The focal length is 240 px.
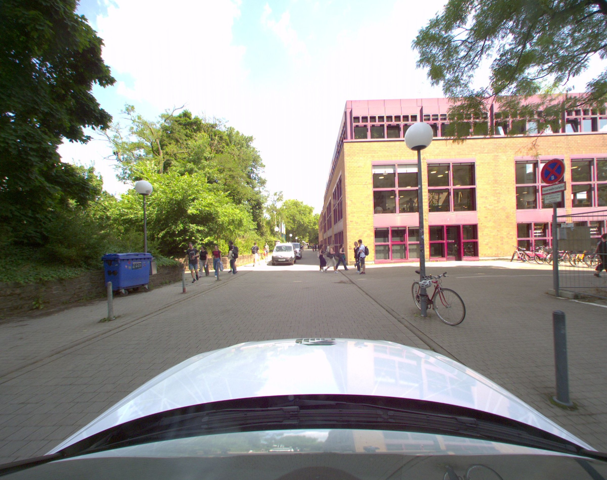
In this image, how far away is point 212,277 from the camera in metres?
12.1

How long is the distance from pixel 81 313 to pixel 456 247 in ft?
74.3

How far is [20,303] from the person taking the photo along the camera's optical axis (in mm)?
6041

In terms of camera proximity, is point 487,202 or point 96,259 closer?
point 96,259

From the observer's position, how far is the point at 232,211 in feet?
58.2

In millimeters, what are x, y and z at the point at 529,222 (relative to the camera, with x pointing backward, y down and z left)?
(-17731, -1285, -16859)

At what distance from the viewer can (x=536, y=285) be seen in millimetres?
7192

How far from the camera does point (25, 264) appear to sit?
6.59 m

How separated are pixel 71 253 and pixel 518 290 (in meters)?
12.7

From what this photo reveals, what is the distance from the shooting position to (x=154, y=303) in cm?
649

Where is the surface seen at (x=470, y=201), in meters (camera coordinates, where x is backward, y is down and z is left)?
(-19.39, -3.07, -13.48)

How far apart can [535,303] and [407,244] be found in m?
13.0

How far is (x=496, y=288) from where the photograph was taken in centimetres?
714

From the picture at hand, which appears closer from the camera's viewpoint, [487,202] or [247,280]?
[247,280]

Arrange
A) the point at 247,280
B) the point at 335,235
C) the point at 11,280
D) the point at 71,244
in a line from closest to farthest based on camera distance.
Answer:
the point at 11,280
the point at 71,244
the point at 247,280
the point at 335,235

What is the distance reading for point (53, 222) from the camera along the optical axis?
717 centimetres

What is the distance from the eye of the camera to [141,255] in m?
8.45

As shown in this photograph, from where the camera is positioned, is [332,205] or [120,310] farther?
[332,205]

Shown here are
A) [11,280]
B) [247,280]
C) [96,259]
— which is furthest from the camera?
[247,280]

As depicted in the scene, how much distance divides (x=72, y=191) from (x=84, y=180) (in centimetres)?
103

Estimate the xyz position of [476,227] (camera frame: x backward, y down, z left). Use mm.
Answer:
(-18063, -896, -13041)

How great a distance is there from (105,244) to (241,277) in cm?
562

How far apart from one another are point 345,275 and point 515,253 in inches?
520
